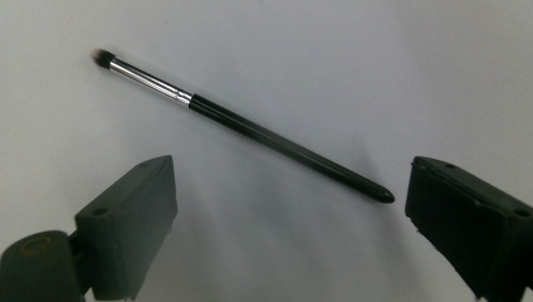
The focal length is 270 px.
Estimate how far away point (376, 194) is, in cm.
12.3
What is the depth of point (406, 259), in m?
0.129
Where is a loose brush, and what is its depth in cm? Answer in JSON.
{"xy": [243, 126], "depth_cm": 12.3}
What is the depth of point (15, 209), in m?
0.135
